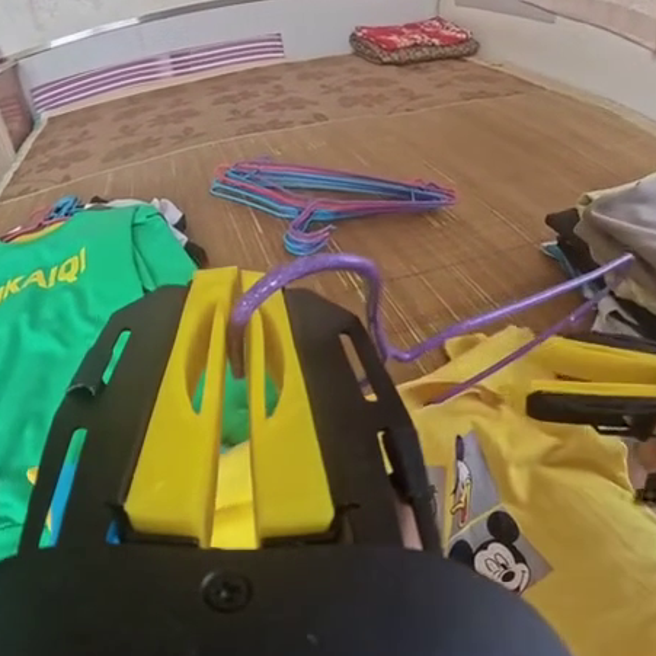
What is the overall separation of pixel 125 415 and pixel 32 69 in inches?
94.29

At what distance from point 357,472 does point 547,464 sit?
0.471 metres

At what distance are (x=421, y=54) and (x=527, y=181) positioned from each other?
1.336 m

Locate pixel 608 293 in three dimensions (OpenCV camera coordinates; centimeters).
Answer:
(44.6, -3.9, 57.8)

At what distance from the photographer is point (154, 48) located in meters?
1.661

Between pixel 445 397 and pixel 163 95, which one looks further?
pixel 163 95

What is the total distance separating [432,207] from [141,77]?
1.794 metres

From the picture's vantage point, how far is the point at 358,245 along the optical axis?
0.754 metres

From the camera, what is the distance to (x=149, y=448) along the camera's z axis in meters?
0.071

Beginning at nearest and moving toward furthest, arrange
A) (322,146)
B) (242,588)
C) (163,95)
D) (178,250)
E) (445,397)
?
(242,588), (445,397), (178,250), (322,146), (163,95)

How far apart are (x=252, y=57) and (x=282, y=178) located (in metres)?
1.530

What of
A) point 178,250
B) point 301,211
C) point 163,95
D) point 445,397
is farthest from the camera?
point 163,95

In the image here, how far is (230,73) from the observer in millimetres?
1838

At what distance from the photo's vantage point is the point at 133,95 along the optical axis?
1719mm

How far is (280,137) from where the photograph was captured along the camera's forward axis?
1.162 metres

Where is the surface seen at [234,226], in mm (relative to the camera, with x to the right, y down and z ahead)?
(-189, -210, 813)

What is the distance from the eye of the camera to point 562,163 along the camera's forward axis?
100.4 cm

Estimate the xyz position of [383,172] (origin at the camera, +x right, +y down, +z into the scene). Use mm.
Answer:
(146, -377, 967)

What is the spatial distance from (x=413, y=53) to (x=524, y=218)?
149.9cm

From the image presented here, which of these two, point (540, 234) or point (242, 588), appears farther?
point (540, 234)

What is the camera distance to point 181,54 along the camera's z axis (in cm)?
171.2

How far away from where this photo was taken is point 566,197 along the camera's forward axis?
2.888 feet
